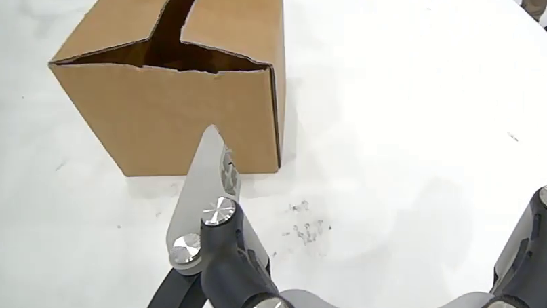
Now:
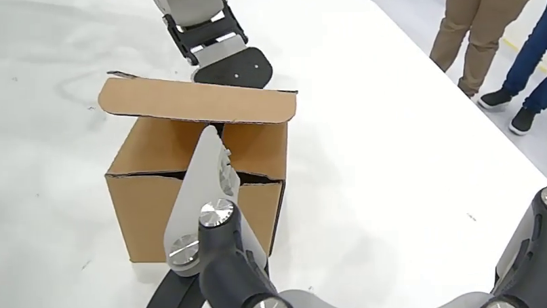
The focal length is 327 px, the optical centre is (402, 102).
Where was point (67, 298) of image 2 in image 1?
[55, 206]
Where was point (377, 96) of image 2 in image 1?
[409, 9]
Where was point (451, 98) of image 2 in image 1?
[499, 12]
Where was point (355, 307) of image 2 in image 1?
[365, 233]
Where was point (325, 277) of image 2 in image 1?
[333, 198]
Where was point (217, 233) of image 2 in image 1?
on the gripper
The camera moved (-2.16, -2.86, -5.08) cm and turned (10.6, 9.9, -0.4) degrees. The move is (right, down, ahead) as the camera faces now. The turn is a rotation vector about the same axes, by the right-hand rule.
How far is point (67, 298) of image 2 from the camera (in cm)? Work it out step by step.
In image 1: (55, 206)
Lens distortion: too large to triangulate
Estimated depth ~ 16.7 cm
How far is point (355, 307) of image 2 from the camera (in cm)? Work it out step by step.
In image 1: (365, 233)
Lens distortion: small
With the camera's turn undone = (365, 233) rotated by (-10.6, -9.9, 0.4) degrees = (298, 316)
Parallax in x = 298 - 355 = -57 px
Pixels from centre = 298 - 402 = -104 px
Depth = (focal length * move right - pixels from centre * move ahead) / parallax = (327 * (-2.16) - (-104) * (-5.08)) / (-57) = (-706.32 - 528.32) / (-57) = -1234.64 / (-57) = 21.7 cm
